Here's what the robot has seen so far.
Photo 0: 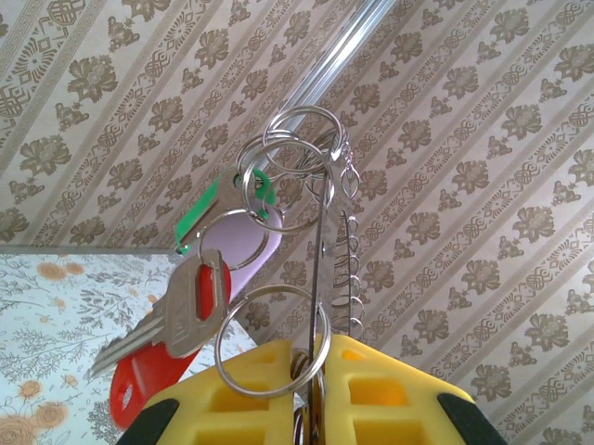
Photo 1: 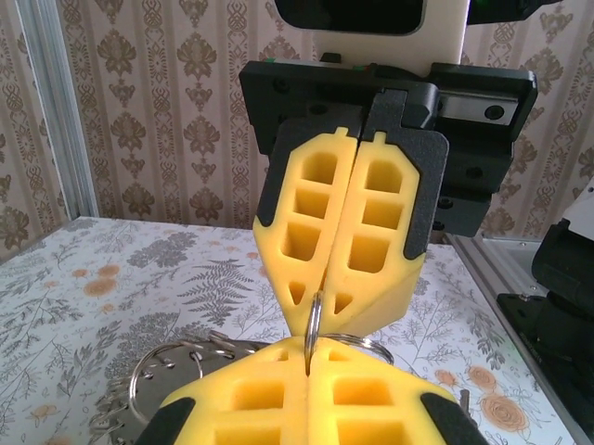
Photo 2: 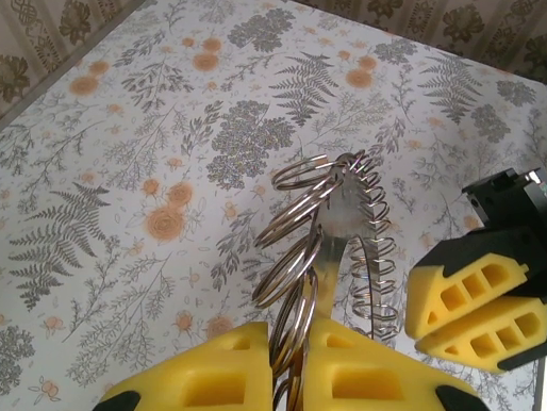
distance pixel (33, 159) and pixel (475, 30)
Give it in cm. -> 71.0
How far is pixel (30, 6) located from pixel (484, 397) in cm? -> 73.0
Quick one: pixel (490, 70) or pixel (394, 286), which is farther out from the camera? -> pixel (490, 70)
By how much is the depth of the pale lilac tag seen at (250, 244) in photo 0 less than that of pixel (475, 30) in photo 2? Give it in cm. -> 56.4
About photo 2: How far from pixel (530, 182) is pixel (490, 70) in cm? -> 54.7
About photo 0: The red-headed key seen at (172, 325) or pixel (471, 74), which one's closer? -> red-headed key seen at (172, 325)
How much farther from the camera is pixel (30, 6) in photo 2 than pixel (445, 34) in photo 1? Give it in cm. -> 44.9
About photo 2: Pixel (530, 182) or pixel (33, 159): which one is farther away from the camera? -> pixel (33, 159)
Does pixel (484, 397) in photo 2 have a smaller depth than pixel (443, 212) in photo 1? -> no
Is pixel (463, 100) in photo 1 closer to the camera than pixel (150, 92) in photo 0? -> yes
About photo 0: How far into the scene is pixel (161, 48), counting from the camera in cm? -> 53.7
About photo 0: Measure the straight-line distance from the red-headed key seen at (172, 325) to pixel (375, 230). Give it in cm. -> 70.8
